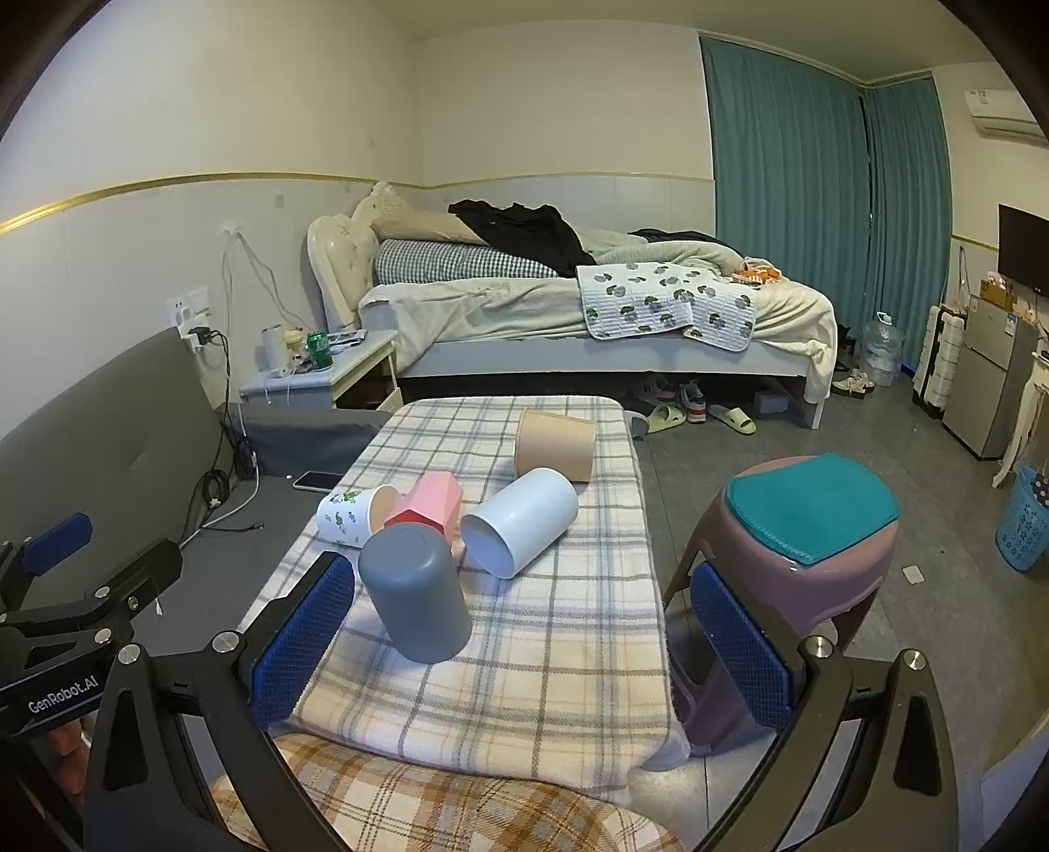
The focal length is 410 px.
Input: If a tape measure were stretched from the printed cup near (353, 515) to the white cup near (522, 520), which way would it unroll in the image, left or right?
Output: right
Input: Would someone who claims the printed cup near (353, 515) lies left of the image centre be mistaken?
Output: no
